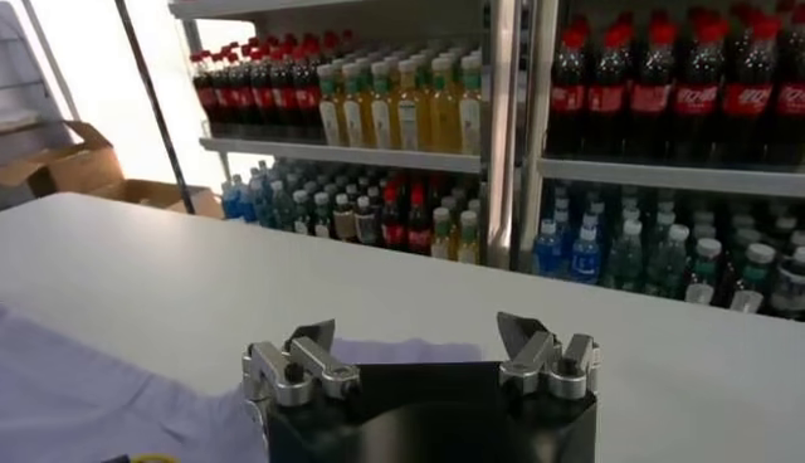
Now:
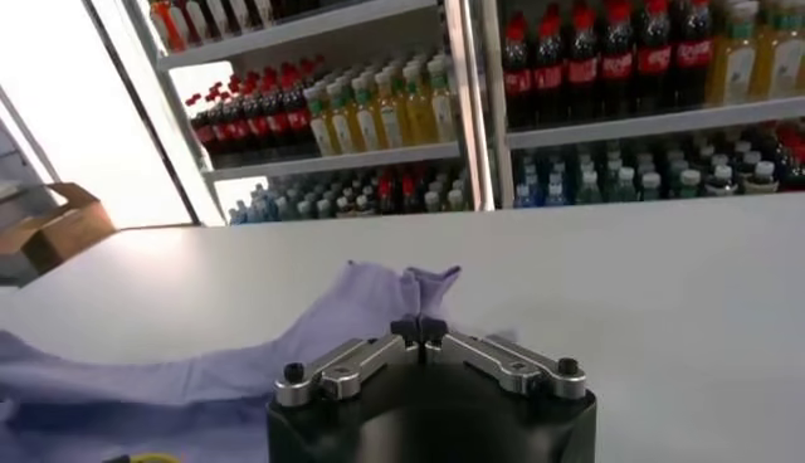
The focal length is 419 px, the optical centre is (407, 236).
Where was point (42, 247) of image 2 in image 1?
[46, 182]
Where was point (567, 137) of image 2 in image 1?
[613, 176]
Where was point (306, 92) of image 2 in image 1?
[320, 69]
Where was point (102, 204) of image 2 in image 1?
[114, 150]
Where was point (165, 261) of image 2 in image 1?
[79, 245]
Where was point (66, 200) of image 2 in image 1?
[81, 140]
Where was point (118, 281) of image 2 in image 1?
[12, 261]
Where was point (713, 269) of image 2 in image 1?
out of view
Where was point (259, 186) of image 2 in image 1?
[262, 164]
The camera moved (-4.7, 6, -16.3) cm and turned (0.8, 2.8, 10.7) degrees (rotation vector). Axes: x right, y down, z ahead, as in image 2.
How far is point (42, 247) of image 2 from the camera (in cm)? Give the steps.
In image 1: (46, 182)
Lens distortion: small
With the camera's turn undone = (46, 182) rotated by (-0.8, -2.8, -10.7) degrees = (6, 259)
Parallax in x = 6 - 42 = -36 px
Pixels from centre = 6 - 407 = -401 px
Depth = (focal length * move right - pixels from centre * move ahead) / parallax = (419 * (-4.7) - (-401) * (-16.3)) / (-36) = (-1969.3 - 6536.3) / (-36) = -8505.6 / (-36) = 236.3 cm
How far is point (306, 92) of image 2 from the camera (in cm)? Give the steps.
In image 1: (320, 69)
Lens distortion: small
With the camera's turn undone = (320, 69) rotated by (-0.8, -2.8, -10.7) degrees = (270, 95)
Parallax in x = 270 - 306 = -36 px
Pixels from centre = 270 - 407 = -137 px
Depth = (focal length * move right - pixels from centre * move ahead) / parallax = (419 * (-4.7) - (-137) * (-16.3)) / (-36) = (-1969.3 - 2233.1) / (-36) = -4202.4 / (-36) = 116.7 cm
